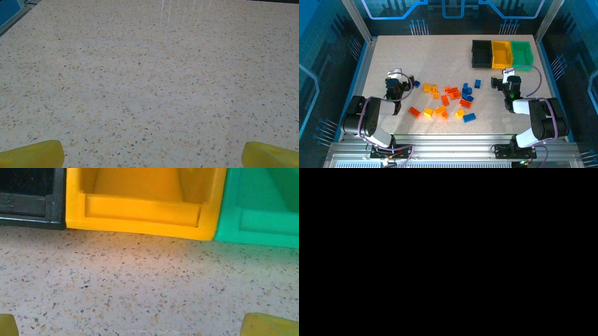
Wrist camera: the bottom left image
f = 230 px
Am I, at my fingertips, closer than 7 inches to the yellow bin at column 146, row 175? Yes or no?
No.
